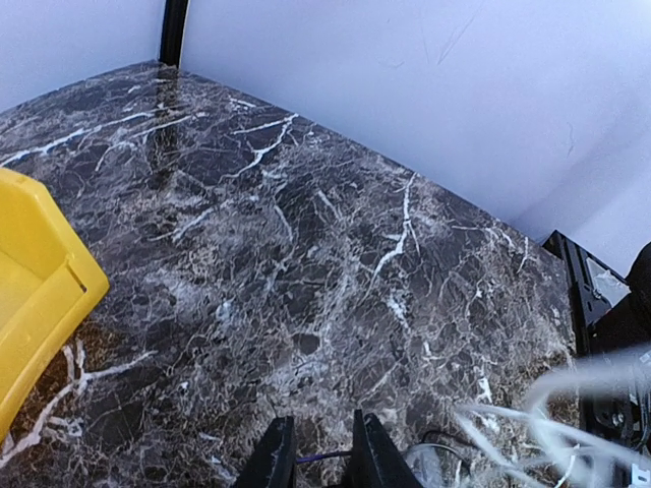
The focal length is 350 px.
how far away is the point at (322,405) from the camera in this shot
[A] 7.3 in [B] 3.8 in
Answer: A
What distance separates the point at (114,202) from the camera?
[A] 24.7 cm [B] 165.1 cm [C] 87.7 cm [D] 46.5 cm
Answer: A
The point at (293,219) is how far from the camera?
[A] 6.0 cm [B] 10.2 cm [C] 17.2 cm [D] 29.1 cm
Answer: D
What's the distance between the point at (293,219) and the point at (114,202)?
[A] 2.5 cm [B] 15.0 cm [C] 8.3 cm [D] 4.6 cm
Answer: B
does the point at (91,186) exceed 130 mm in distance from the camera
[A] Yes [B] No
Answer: A
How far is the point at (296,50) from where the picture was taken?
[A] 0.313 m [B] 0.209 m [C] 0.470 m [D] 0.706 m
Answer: C
